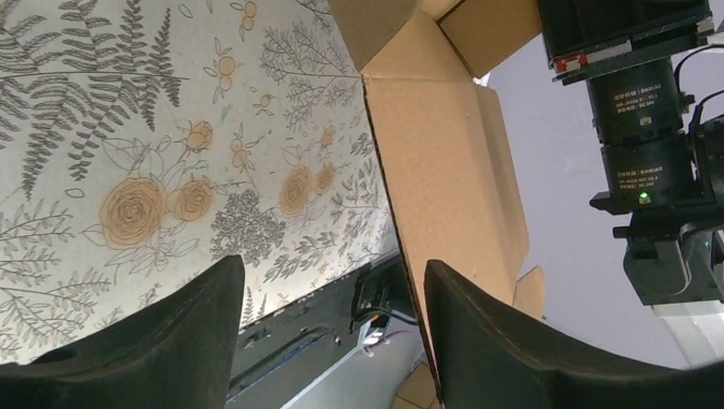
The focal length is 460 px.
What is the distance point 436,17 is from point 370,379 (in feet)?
1.69

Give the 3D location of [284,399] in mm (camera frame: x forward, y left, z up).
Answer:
(457, 79, -196)

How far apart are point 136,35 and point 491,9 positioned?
0.27 m

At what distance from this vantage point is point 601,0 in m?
0.34

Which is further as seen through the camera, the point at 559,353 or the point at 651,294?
the point at 651,294

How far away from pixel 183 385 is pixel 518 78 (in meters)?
0.81

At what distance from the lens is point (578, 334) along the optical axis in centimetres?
83.1

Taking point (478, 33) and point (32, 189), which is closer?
point (32, 189)

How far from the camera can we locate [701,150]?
33.3cm

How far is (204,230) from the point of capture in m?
0.29

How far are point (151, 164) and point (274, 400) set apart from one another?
0.29 metres

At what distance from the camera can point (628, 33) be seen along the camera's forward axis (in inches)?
13.06

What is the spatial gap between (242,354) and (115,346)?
12.45 inches

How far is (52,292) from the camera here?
213mm

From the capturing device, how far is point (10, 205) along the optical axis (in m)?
0.18

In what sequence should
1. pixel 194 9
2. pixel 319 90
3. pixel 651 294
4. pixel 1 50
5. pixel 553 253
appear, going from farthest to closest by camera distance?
pixel 553 253, pixel 651 294, pixel 319 90, pixel 194 9, pixel 1 50

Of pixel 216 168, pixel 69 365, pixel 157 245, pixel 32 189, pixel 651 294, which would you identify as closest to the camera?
pixel 69 365

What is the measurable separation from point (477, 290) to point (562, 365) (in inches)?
1.86

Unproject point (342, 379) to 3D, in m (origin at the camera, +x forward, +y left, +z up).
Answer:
(0.580, 0.026, -0.221)

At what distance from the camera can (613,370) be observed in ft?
0.20

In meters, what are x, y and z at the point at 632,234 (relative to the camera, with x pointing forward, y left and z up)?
(0.377, -0.216, -0.024)

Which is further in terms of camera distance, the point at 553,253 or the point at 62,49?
the point at 553,253

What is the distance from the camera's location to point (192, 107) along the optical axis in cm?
25.3
